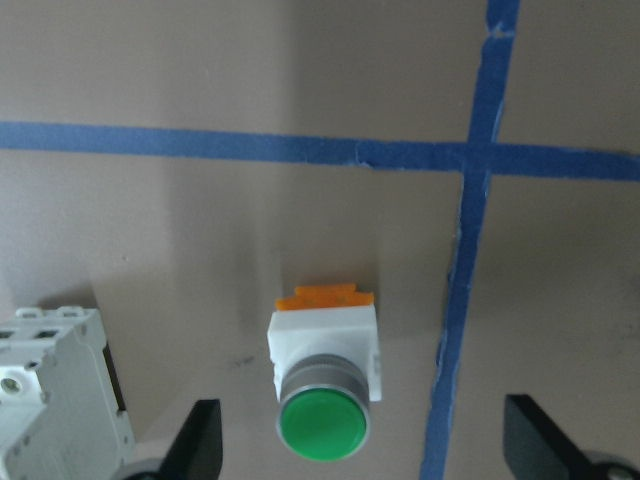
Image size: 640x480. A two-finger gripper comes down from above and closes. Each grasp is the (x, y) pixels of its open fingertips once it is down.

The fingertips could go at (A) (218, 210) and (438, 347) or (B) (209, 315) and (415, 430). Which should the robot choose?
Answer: B

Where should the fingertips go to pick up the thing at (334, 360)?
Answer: [[237, 328], [418, 380]]

